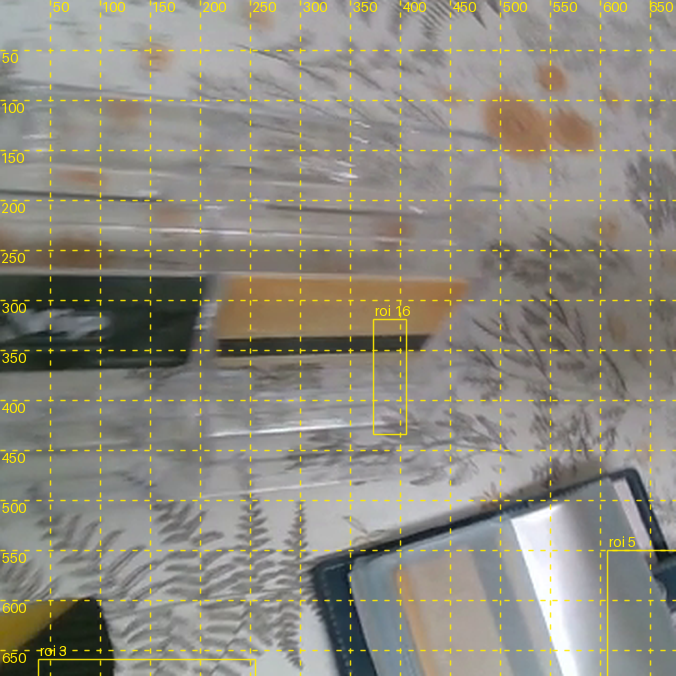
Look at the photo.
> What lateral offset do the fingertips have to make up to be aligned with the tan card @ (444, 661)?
Right 1.3 centimetres.
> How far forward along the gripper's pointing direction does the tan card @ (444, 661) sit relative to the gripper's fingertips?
~12.9 centimetres.
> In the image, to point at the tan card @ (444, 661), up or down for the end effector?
Down.
